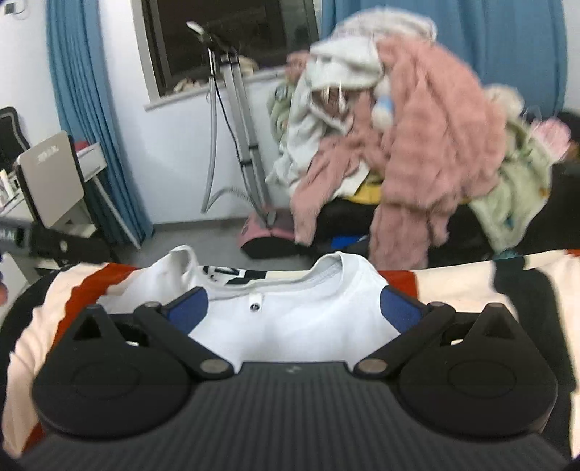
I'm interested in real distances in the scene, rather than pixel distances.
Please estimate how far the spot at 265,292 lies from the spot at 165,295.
0.118 metres

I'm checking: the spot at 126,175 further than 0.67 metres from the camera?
yes

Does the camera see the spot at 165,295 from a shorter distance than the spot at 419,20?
yes

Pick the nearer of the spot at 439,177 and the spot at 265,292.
the spot at 265,292

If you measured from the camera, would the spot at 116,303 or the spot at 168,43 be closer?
the spot at 116,303

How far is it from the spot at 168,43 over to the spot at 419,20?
1.291 metres

